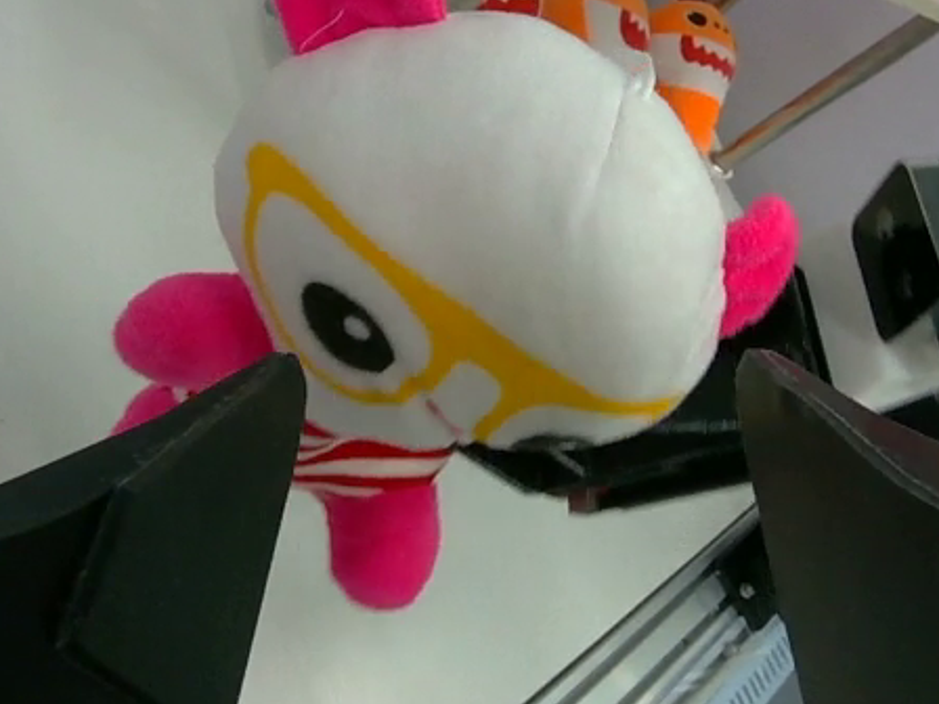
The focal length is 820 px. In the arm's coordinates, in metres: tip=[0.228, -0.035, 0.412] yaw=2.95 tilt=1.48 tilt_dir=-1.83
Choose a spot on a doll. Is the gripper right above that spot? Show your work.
Doll: at (457, 248)
Where the gripper would land: (516, 374)
Error right in the image ≈ -0.018 m
Error up in the image ≈ 0.017 m
Image right, in the arm's axes = (cos(yaw), sin(yaw)) = (cos(2.95), sin(2.95)) = (-0.982, 0.190)
Image up, in the arm's axes = (-sin(yaw), cos(yaw)) = (-0.190, -0.982)
Move = error right · image right + error up · image up = -0.018 · (-0.982, 0.190) + 0.017 · (-0.190, -0.982) = (0.014, -0.020) m
Target = tip + move = (0.228, -0.035) + (0.014, -0.020) = (0.242, -0.055) m
Distance to move = √(0.014² + (-0.020)²) = 0.024 m
Lined up (within 0.02 m)? 0.024 ≥ 0.02, so no
